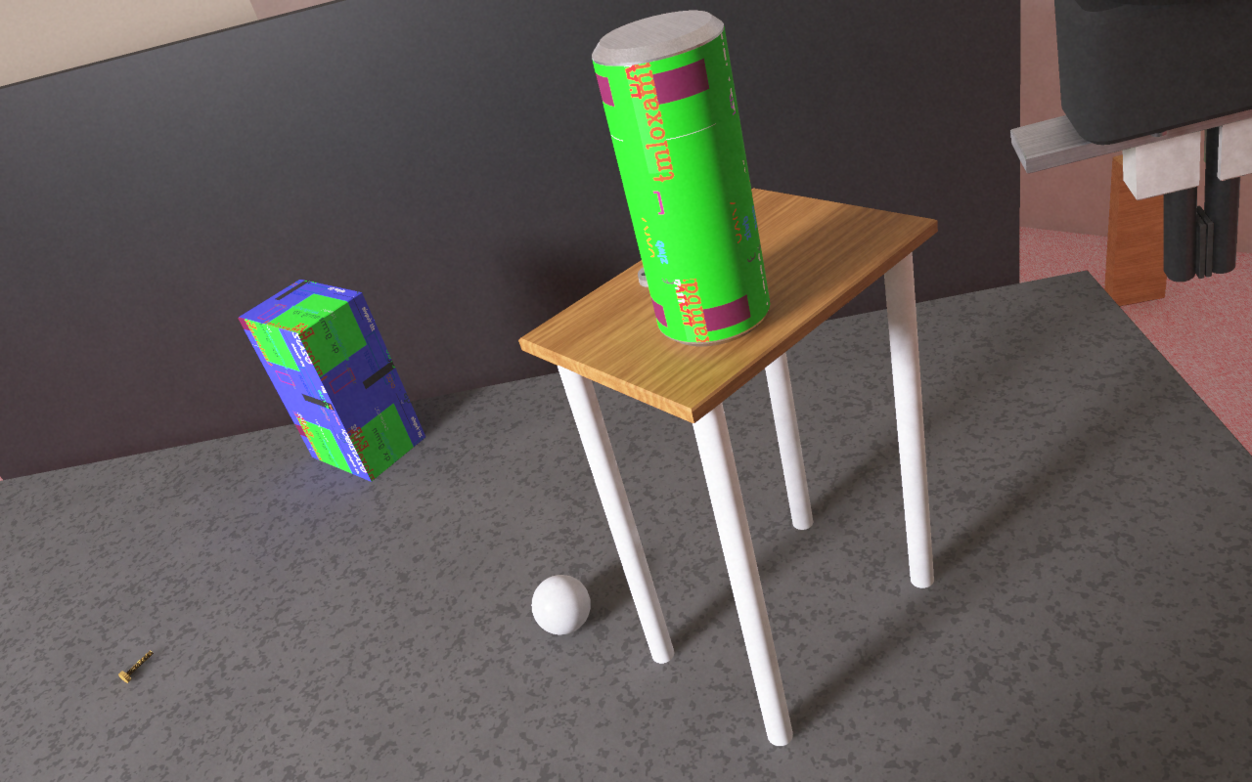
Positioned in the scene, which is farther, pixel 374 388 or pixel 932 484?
pixel 374 388

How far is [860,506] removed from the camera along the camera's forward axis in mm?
673

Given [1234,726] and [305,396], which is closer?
[1234,726]

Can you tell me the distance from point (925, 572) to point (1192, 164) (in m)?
0.35

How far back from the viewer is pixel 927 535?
0.57m

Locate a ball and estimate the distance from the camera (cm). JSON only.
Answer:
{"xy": [560, 604], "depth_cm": 61.4}

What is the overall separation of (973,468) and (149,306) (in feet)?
3.14

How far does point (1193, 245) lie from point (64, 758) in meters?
0.74

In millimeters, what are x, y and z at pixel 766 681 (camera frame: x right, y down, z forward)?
(75, 156, 499)

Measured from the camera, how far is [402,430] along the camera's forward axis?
856 millimetres

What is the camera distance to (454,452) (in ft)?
2.79

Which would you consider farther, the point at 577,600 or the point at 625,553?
the point at 577,600

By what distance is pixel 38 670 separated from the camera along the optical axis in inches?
28.91

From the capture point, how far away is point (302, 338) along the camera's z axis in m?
0.76

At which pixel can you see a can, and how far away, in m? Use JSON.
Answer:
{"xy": [685, 174], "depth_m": 0.369}

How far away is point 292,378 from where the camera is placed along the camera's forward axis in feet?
2.67

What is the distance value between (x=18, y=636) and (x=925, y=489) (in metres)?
0.73

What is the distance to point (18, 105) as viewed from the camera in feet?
3.25

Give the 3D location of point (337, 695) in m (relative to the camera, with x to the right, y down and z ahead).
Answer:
(-0.198, 0.209, 0.640)
